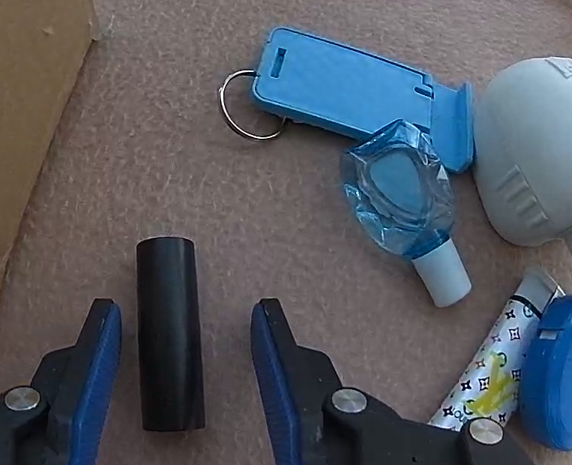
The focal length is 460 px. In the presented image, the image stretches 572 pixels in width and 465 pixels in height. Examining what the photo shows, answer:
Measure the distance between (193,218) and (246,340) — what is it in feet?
0.129

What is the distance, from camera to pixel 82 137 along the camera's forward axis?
0.140 meters

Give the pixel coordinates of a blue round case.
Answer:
(570,367)

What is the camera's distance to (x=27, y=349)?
0.117m

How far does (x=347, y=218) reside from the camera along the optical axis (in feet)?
0.464

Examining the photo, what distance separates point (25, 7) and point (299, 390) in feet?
0.368

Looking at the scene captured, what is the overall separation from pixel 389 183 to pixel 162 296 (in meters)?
0.070

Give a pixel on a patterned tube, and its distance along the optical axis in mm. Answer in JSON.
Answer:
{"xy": [487, 367], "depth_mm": 122}

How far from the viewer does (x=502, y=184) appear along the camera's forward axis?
0.432ft

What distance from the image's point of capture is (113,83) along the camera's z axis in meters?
0.147

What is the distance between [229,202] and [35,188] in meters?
0.063

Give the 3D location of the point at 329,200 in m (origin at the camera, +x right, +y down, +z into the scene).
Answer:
(0.014, -0.010, 0.143)

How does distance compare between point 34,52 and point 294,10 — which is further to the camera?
point 294,10

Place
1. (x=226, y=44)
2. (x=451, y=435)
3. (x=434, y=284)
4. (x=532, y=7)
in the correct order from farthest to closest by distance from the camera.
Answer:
1. (x=532, y=7)
2. (x=226, y=44)
3. (x=434, y=284)
4. (x=451, y=435)

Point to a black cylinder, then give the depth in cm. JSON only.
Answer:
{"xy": [168, 332], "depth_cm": 11.1}

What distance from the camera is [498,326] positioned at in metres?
0.129

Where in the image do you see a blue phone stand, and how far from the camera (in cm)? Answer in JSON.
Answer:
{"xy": [345, 84], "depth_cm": 14.8}

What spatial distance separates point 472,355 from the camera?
13.3 cm

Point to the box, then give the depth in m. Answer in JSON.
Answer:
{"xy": [2, 123], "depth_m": 0.098}

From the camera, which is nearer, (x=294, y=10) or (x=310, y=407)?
(x=310, y=407)

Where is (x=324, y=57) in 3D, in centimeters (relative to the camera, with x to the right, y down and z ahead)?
(1.5, -5.9, 15.1)

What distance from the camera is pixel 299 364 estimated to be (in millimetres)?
94

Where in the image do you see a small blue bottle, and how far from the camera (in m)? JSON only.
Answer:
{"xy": [401, 198], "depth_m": 0.130}
